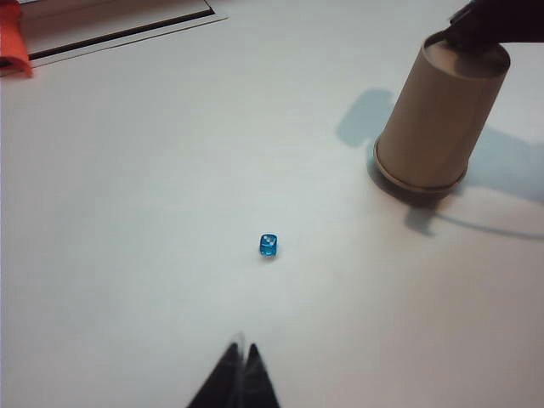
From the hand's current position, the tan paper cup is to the right.
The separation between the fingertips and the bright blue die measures 6.8 in.
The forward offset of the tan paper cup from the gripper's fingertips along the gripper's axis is 7.3 in.
